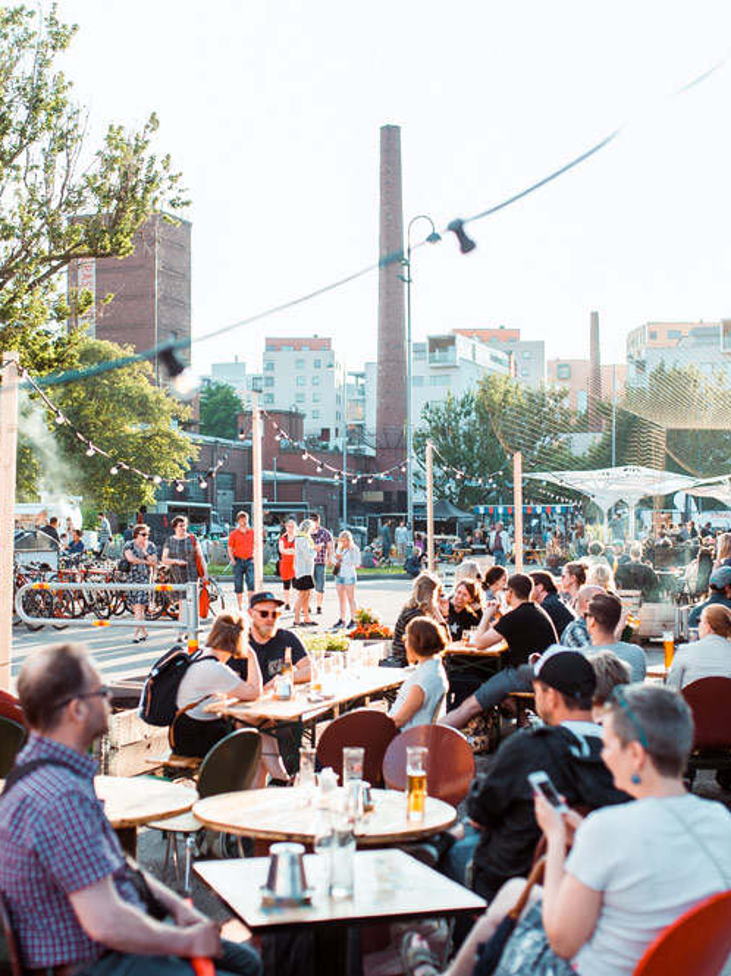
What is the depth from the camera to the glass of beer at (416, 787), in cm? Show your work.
Opposite edges: (416, 745), (414, 821)
Physical span parallel to the image plane ≈ 29.5 cm
Span in pixels = √((416 − 414)² + (821 − 745)²) = 76 px
Focal length ≈ 1220 px
Distance = focal length × physical span ÷ span in pixels = 1220 × 29.5 ÷ 76 = 473.6 cm
